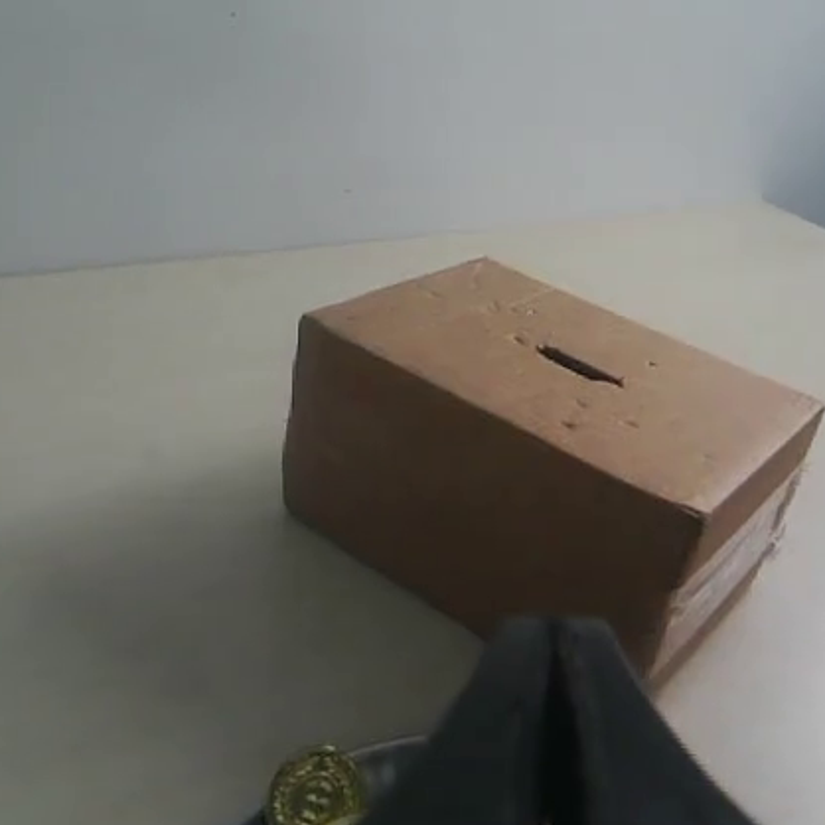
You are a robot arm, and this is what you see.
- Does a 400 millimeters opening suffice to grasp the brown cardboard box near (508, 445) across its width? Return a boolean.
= True
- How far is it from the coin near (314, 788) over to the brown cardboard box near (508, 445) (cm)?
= 13.6
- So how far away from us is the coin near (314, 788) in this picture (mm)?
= 316
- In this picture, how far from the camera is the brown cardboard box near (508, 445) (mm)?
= 369
